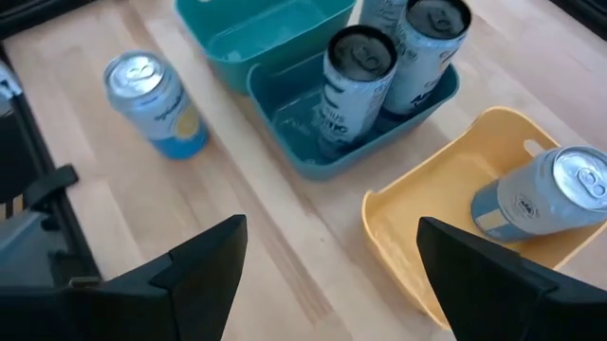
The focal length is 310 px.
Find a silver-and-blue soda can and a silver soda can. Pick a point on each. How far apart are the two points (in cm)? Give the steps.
Silver-and-blue soda can: at (546, 200), depth ~ 23.8 cm
Silver soda can: at (358, 62), depth ~ 23.3 cm
Gap across the image ~ 18.2 cm
Depth gap = 23.8 - 23.3 = 0.5 cm
Total distance = sqrt(gap across the image**2 + depth gap**2) = sqrt(18.2**2 + 0.5**2) = 18.2 cm
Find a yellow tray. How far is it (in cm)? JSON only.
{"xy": [432, 192], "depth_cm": 35.6}
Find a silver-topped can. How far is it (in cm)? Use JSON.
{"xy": [376, 18], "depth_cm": 28.8}
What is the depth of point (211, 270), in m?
0.074
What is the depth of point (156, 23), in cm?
45.9
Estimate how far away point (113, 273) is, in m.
0.328
